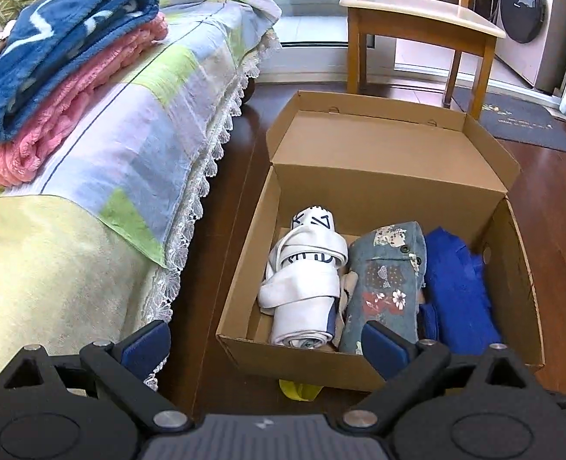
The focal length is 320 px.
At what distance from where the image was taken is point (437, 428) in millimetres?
51

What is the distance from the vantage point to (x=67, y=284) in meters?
0.26

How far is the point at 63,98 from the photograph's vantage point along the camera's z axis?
0.31 m

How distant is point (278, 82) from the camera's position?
1.37 m

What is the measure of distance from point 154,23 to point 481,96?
33.72 inches

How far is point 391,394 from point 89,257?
1.082 ft

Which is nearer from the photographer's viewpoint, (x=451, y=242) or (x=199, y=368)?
(x=451, y=242)

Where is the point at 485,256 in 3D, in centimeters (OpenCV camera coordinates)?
(32.2, 3.6, 43.9)

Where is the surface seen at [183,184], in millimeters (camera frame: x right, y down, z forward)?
(-174, -82, 546)

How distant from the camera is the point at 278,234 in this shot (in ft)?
1.67

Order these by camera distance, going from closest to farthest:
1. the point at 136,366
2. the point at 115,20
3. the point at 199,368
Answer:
the point at 136,366 → the point at 115,20 → the point at 199,368

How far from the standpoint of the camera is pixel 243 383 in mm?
572

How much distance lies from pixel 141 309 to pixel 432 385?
441 millimetres

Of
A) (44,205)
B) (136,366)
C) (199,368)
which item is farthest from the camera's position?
(199,368)

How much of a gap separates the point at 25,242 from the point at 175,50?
18.76 inches

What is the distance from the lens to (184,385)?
1.872ft

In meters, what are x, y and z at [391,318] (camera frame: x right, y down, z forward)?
(0.135, 0.108, 0.373)

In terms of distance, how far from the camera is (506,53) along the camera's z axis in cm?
151.6

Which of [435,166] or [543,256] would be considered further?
[543,256]

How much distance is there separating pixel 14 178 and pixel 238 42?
2.550ft

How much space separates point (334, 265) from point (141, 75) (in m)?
0.43

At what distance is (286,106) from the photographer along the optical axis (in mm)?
547

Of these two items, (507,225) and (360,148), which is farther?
(360,148)
